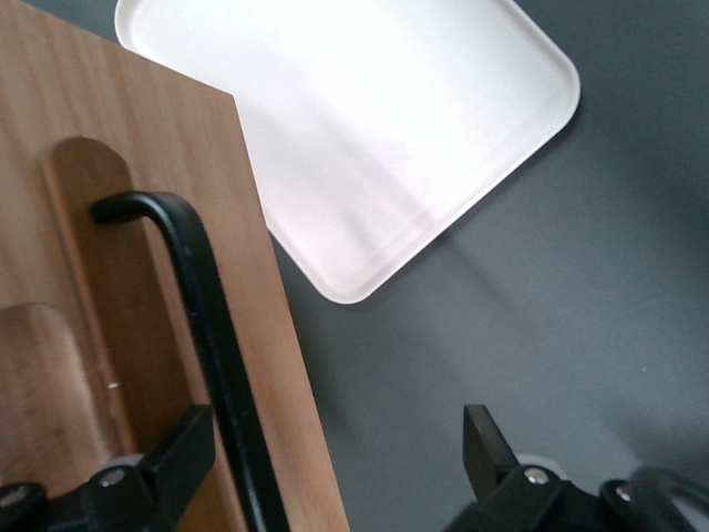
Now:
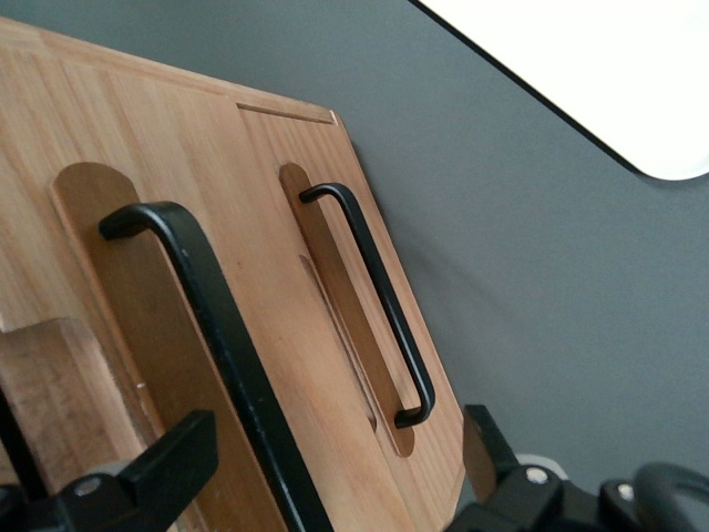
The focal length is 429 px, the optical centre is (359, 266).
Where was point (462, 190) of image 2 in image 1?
hidden
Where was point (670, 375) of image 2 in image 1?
[344, 452]
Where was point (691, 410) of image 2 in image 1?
[356, 481]
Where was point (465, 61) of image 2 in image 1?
hidden
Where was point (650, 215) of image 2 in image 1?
[334, 327]
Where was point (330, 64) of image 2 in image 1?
hidden
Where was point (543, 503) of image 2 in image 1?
on the gripper
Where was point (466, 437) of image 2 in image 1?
on the gripper
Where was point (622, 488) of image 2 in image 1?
on the gripper
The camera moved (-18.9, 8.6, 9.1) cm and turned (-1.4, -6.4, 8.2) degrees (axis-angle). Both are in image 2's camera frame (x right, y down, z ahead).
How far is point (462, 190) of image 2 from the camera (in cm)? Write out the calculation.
In image 1: hidden, so can't triangulate
Estimated depth ≈ 36.7 cm
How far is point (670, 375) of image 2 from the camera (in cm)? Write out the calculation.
In image 1: (344, 452)
Lens distortion: small
With the camera's turn undone = (344, 452) rotated by (1.4, 6.4, -8.2) degrees = (418, 438)
Parallax in x = 418 - 670 = -252 px
Pixels from centre = 418 - 359 = 59 px
Depth = (focal length * move right - pixels from centre * move ahead) / parallax = (429 * (-18.9) - 59 * 9.1) / (-252) = (-8108.1 - 536.9) / (-252) = -8645 / (-252) = 34.3 cm
